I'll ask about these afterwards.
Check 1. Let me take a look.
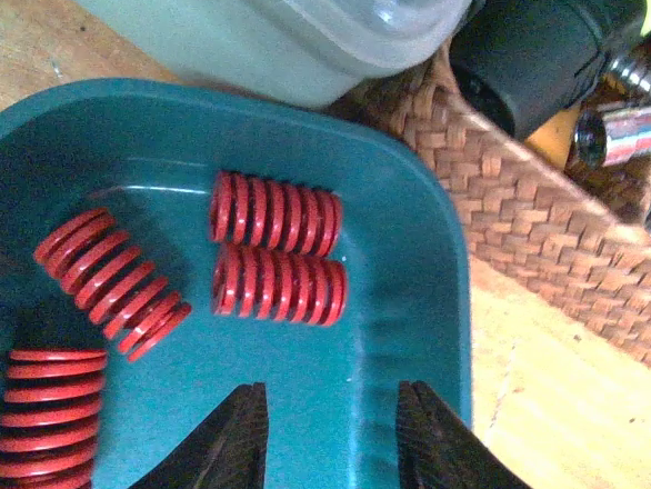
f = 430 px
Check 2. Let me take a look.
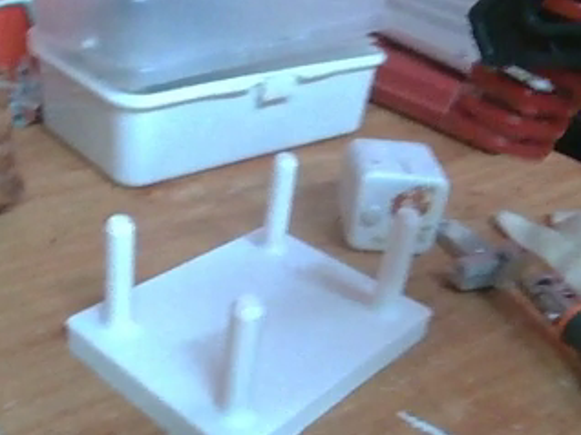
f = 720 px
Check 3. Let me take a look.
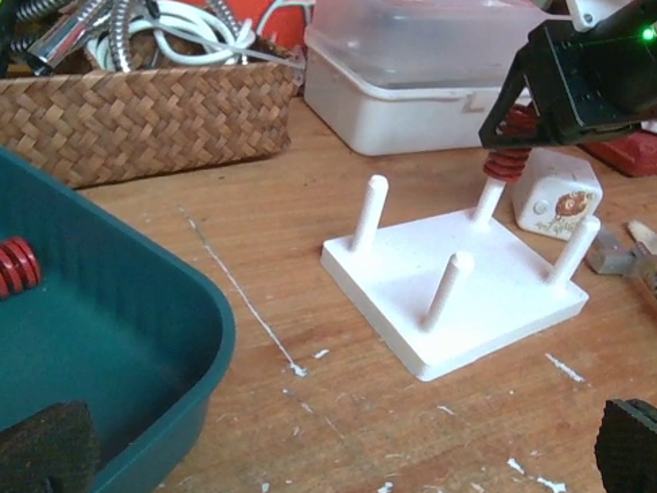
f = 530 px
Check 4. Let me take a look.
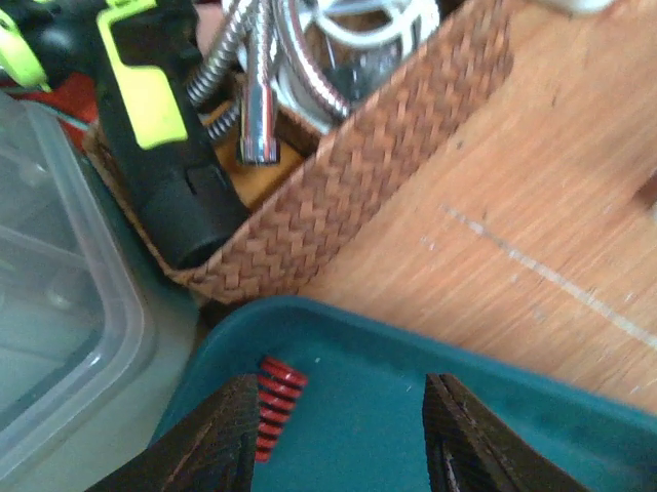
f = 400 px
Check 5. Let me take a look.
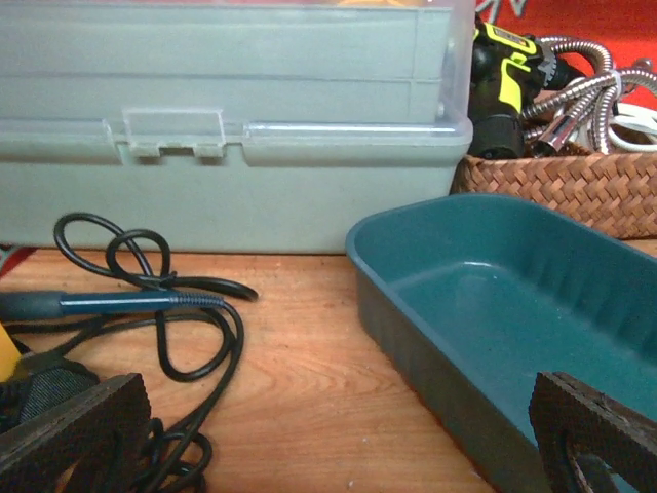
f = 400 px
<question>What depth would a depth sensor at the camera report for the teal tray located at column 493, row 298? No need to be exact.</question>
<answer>The teal tray located at column 493, row 298 sits about 12 in away.</answer>
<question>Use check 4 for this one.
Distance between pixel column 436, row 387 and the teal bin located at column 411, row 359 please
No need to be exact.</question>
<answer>The distance is about 5 in.</answer>
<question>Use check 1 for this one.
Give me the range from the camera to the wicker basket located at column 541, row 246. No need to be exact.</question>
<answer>Roughly 8 in.</answer>
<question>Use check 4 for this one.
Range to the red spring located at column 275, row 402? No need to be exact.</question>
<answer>9 in or so.</answer>
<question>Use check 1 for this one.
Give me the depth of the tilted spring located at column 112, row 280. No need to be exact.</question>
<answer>I'd say 6 in.</answer>
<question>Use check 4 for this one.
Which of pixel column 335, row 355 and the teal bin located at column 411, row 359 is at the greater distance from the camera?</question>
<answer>It's pixel column 335, row 355.</answer>
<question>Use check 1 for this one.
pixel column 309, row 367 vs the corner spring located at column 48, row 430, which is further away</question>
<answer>Looks like pixel column 309, row 367.</answer>
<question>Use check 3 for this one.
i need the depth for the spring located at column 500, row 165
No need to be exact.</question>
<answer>15 in.</answer>
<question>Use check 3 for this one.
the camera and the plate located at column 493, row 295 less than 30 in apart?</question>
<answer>Yes</answer>
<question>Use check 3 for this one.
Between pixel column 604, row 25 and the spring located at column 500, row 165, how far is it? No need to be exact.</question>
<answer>It's about 5 in.</answer>
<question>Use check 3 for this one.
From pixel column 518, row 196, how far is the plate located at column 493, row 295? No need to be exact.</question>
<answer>About 6 in.</answer>
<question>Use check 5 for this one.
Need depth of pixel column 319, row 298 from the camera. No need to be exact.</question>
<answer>Approximately 12 in.</answer>
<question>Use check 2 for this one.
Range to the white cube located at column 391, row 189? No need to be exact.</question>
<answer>I'd estimate 18 in.</answer>
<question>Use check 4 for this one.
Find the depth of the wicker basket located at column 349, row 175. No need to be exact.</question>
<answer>Maybe 9 in.</answer>
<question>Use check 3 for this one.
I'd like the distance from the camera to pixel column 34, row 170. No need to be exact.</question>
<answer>Roughly 11 in from the viewpoint.</answer>
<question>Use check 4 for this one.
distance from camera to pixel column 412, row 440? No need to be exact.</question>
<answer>Roughly 8 in.</answer>
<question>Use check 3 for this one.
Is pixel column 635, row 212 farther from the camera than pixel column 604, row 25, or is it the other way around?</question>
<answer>Pixel column 635, row 212 is further away.</answer>
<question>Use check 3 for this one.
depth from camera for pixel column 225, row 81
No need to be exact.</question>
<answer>Close to 16 in.</answer>
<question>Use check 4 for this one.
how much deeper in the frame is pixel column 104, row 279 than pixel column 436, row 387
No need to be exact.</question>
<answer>4 in farther.</answer>
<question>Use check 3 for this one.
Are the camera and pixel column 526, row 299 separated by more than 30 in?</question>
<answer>No</answer>
